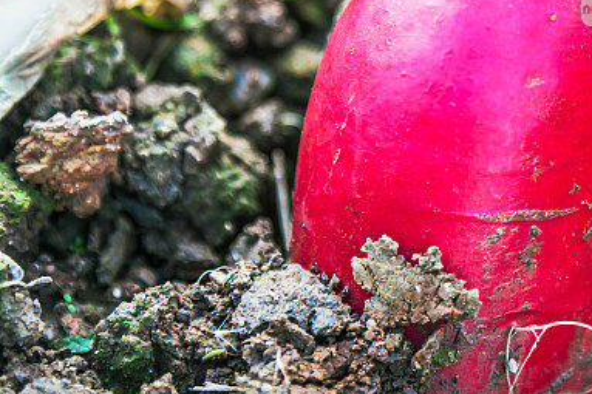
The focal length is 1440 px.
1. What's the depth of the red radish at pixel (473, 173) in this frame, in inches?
11.4 in.
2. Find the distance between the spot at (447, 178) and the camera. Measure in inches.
11.4 in.
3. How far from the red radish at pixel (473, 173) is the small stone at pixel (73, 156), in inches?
3.5 in.
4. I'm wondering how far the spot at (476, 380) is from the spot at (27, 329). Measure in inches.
3.6 in.
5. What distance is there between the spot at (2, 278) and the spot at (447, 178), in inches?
3.6 in.
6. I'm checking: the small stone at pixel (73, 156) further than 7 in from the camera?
Yes.
